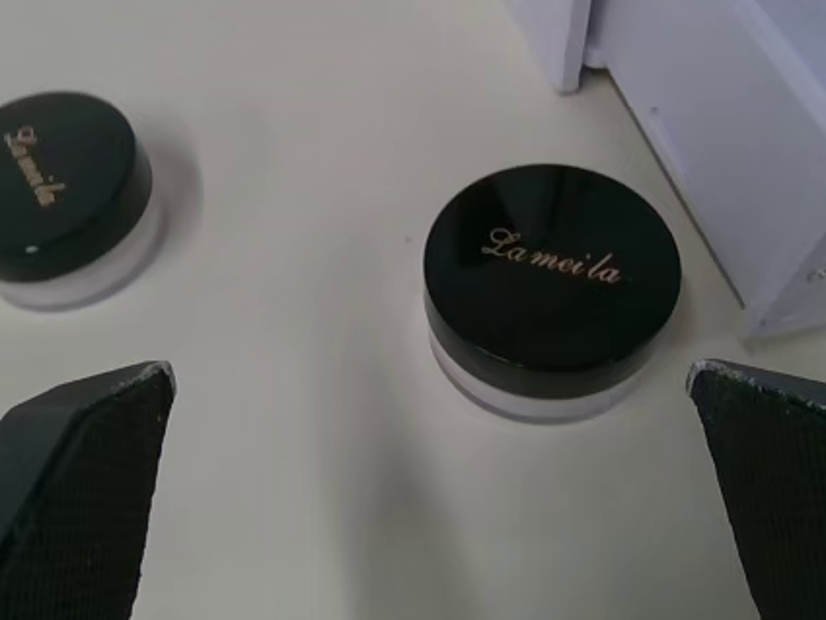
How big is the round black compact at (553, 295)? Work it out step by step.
True size ≈ 5.4 cm
Opposite edges: (553, 166), (553, 420)
Size in the image = 420 - 166 = 254 px
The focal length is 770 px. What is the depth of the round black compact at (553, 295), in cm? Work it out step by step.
Distance from the camera = focal length * true size / size in the image = 770 * 5.4 / 254 = 16.4 cm
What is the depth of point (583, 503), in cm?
15.0
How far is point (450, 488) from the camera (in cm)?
15.6
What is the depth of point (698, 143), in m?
0.168
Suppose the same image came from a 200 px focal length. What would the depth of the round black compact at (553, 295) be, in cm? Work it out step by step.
Distance from the camera = focal length * true size / size in the image = 200 * 5.4 / 254 = 4.3 cm
